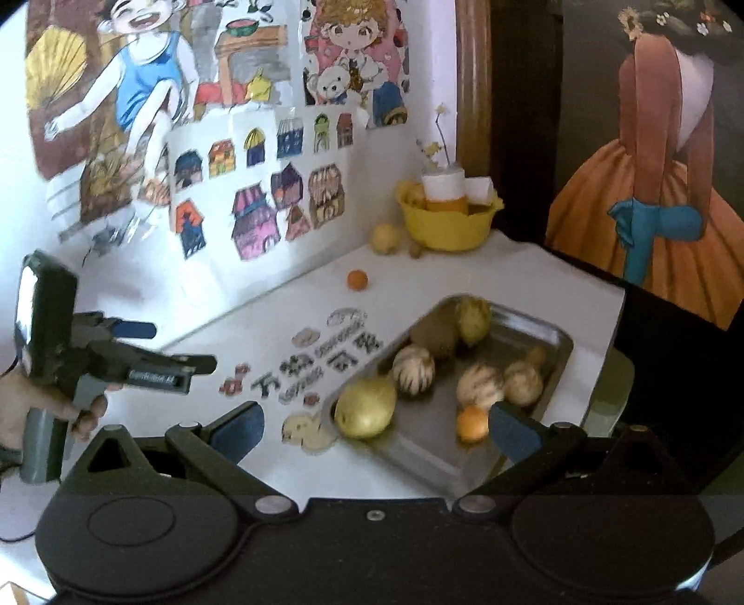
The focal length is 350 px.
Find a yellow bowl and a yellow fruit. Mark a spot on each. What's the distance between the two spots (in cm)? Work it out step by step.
Yellow bowl: at (448, 231), depth ≈ 59.7 cm
Yellow fruit: at (365, 406), depth ≈ 31.7 cm
Difference across the image ≈ 27.5 cm
Depth difference = 59.7 - 31.7 = 28.0 cm
Distance = sqrt(difference across the image^2 + depth difference^2) = sqrt(27.5^2 + 28.0^2) = 39.2 cm
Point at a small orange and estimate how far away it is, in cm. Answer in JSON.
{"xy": [471, 419], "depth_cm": 32.2}
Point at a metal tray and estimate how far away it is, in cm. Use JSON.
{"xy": [419, 442], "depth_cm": 33.6}
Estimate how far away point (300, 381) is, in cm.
40.7
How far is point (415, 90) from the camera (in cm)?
59.9
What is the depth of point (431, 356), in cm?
38.4
